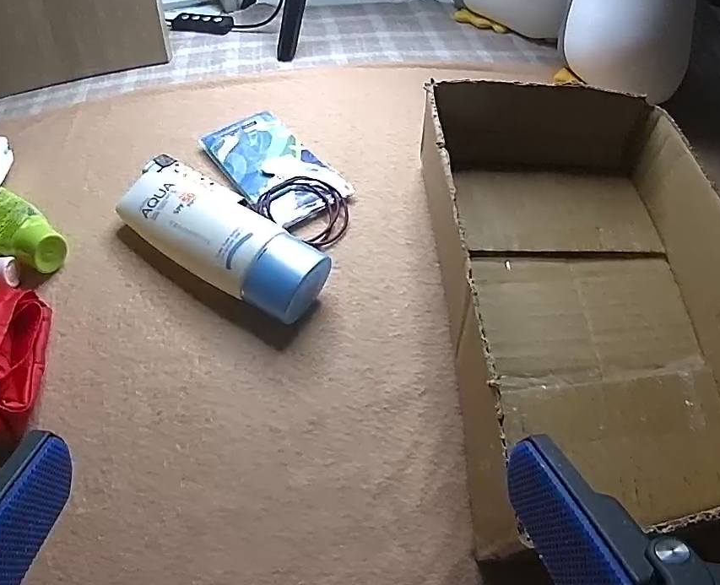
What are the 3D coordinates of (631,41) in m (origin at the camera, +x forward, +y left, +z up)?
(0.341, -0.225, 0.195)

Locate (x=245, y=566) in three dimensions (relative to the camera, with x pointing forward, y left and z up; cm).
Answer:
(20.4, 4.7, -12.2)

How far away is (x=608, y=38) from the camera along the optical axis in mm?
352

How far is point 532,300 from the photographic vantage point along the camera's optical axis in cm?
28.5

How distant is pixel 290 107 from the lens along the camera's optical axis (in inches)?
15.26

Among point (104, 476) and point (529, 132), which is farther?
point (529, 132)

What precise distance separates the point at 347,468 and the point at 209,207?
0.162 meters

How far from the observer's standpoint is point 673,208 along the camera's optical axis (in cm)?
29.7

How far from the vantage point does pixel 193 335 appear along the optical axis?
0.271 meters

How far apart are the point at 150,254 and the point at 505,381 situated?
0.719 feet

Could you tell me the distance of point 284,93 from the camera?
399 millimetres

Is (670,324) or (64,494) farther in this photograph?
(670,324)

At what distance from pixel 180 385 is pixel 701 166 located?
1.097ft

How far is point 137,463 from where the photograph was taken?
0.750 ft

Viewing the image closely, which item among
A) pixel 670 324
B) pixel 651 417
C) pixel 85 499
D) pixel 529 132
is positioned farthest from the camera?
pixel 529 132

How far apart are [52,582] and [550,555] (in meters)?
0.224

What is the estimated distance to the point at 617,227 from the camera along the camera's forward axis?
31.4 cm

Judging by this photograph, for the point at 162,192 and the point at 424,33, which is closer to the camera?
the point at 162,192

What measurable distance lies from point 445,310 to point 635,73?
0.276 m

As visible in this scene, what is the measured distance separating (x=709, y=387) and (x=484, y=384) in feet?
0.540

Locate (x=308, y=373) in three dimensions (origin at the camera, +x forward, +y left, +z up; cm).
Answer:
(26.1, 2.6, -4.1)

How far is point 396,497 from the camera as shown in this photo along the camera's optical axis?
0.226 metres

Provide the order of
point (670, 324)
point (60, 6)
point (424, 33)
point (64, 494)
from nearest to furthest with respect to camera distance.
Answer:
1. point (64, 494)
2. point (670, 324)
3. point (60, 6)
4. point (424, 33)
